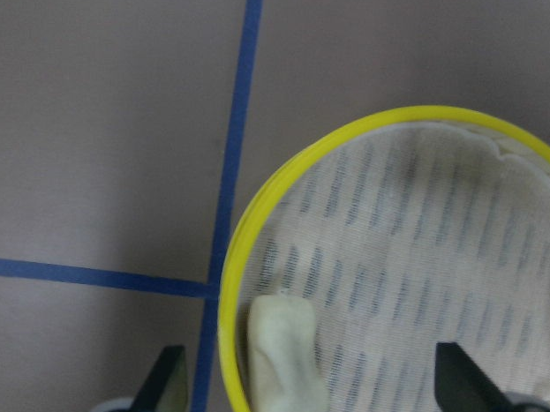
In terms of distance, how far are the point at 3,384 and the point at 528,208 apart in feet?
1.119

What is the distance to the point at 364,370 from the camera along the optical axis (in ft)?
0.827

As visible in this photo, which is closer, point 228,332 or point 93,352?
point 228,332

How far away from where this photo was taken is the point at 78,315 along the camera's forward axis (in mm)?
248

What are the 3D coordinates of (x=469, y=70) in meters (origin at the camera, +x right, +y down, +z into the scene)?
(0.128, -0.090, 0.268)

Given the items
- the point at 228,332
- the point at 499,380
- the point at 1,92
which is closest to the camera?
the point at 228,332

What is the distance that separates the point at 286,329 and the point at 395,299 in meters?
0.076

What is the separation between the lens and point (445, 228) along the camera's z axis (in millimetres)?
254

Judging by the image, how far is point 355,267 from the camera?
249 millimetres

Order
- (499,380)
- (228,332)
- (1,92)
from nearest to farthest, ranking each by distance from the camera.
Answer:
(228,332)
(1,92)
(499,380)

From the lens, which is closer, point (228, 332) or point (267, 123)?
point (228, 332)

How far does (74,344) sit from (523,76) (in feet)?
1.103

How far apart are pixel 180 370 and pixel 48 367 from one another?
15.6 centimetres

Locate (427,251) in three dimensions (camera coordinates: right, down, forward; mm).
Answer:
(95, 29, 253)

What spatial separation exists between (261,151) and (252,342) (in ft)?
0.374

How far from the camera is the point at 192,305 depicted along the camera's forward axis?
25.6 centimetres

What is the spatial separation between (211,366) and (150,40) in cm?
20.5

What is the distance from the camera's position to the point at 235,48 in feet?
0.824

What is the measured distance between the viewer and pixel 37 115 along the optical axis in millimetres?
241

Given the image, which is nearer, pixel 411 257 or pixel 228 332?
pixel 228 332

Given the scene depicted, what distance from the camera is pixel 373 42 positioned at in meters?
0.260

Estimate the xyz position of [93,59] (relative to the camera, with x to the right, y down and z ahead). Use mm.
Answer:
(-108, -87, 243)

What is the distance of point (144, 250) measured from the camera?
0.251 metres
